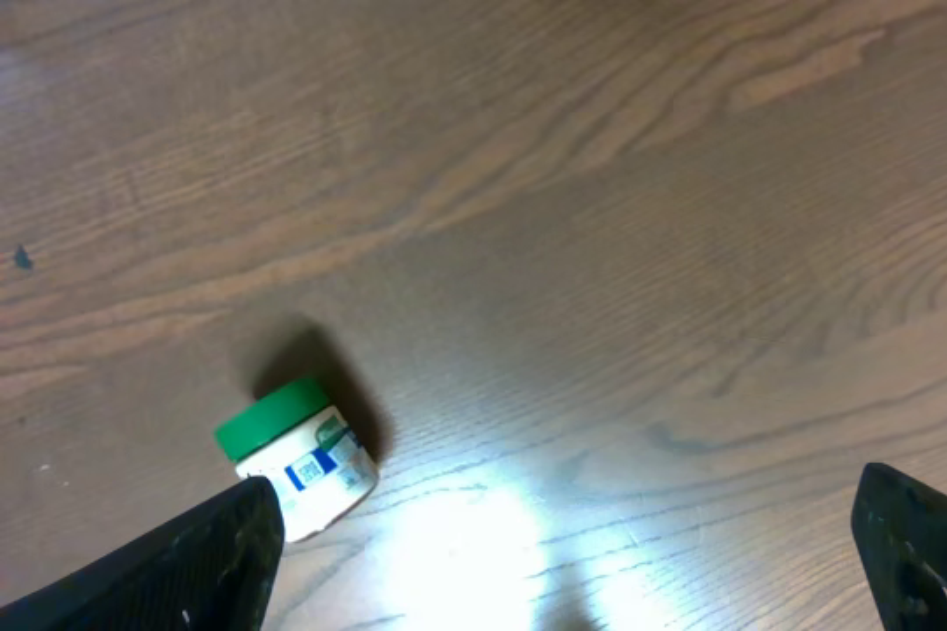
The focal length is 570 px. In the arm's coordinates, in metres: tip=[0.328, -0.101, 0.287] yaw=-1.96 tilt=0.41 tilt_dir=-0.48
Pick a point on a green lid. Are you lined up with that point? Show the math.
Green lid: at (277, 412)
Where the gripper would land: (541, 354)
Error right in the picture: about -0.154 m
Error up in the picture: about -0.028 m
Picture right, in the arm's axes = (cos(yaw), sin(yaw)) = (cos(-1.96), sin(-1.96)) = (-0.379, -0.925)
Picture up, in the arm's axes = (-sin(yaw), cos(yaw)) = (0.925, -0.379)
Move = error right * picture right + error up * picture up = -0.154 * (-0.379, -0.925) + (-0.028) * (0.925, -0.379) = (0.032, 0.153) m
Goal = tip + move = (0.328, -0.101) + (0.032, 0.153) = (0.360, 0.052) m
Length of the move = sqrt(0.032^2 + 0.153^2) = 0.156 m
Lined up (within 0.02 m)? 0.156 >= 0.02, so no
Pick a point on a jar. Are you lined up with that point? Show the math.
Jar: at (290, 444)
Where the gripper would land: (541, 354)
Error right in the picture: about -0.143 m
Error up in the picture: about -0.045 m
Picture right, in the arm's axes = (cos(yaw), sin(yaw)) = (cos(-1.96), sin(-1.96)) = (-0.379, -0.925)
Picture up, in the arm's axes = (-sin(yaw), cos(yaw)) = (0.925, -0.379)
Move = error right * picture right + error up * picture up = -0.143 * (-0.379, -0.925) + (-0.045) * (0.925, -0.379) = (0.013, 0.149) m
Goal = tip + move = (0.328, -0.101) + (0.013, 0.149) = (0.341, 0.048) m
Length of the move = sqrt(0.013^2 + 0.149^2) = 0.150 m
Lined up (within 0.02 m)? 0.150 >= 0.02, so no
